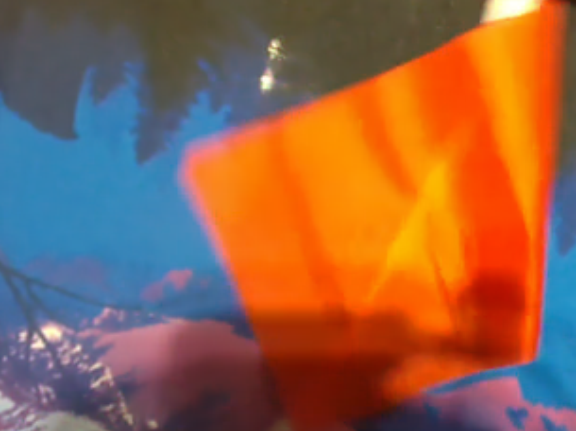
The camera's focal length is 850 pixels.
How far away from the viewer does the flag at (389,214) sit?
383 millimeters.

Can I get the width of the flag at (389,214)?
152 millimeters.

